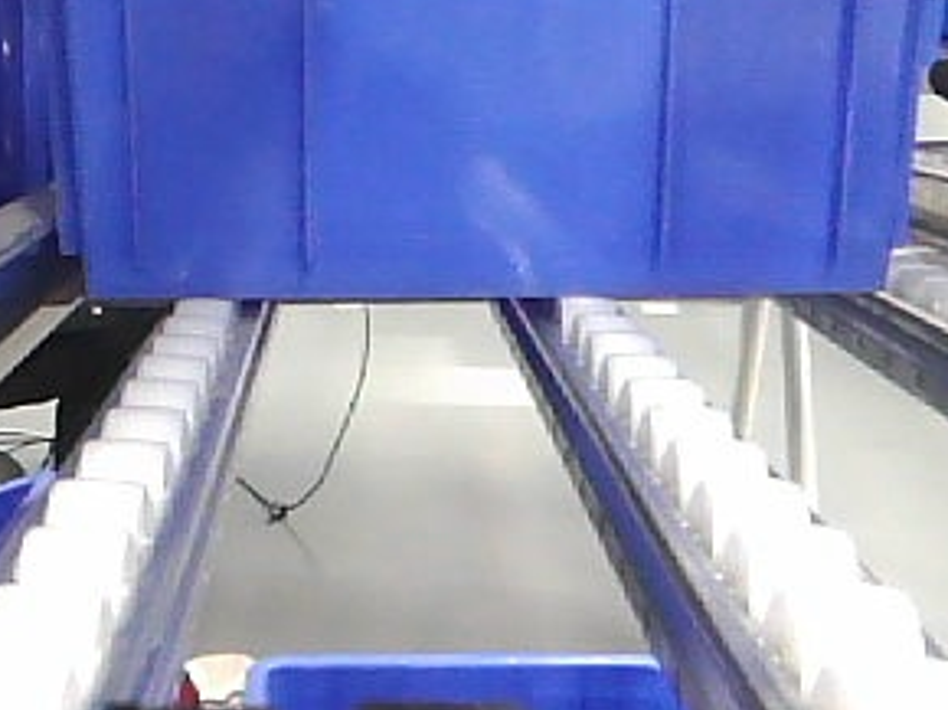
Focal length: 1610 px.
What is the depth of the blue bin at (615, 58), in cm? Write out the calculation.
Real span ~ 32.4 cm
Edge pixels: (63, 68), (916, 54)
Apparent span = sqrt((916 - 63)**2 + (68 - 54)**2) = 853 px
Distance from the camera = focal length * real span / apparent span = 1610 * 32.4 / 853 = 61.2 cm
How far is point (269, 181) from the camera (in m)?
0.632
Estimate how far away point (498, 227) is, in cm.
63.7
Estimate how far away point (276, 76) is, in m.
0.622
